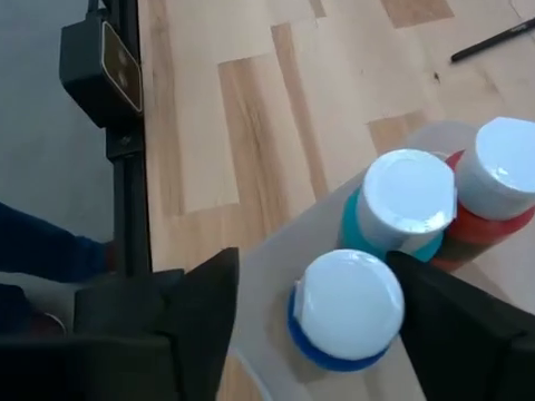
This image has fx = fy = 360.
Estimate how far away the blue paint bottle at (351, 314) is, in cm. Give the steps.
Actual size: about 2.4 cm
Opposite edges: (300, 279), (391, 341)
Size in the image = sqrt((391 - 300)^2 + (341 - 279)^2) = 110 px
Depth = focal length * actual size / size in the image = 360 * 2.4 / 110 = 7.9 cm
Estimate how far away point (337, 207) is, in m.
0.21
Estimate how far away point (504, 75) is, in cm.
24.1
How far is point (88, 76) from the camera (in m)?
0.20
